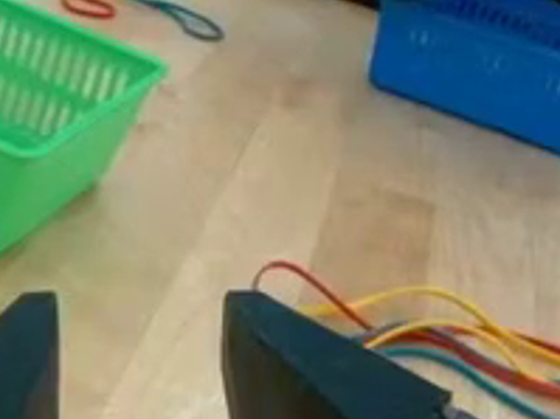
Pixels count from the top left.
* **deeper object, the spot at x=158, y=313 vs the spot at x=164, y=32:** the spot at x=164, y=32
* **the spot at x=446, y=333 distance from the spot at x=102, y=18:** 11.6 inches
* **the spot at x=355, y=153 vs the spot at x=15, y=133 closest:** the spot at x=15, y=133
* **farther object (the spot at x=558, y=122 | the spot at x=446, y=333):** the spot at x=558, y=122
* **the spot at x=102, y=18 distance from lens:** 21.9 inches
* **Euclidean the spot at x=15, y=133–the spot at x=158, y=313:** 4.9 inches
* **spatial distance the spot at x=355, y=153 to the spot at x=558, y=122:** 5.3 inches
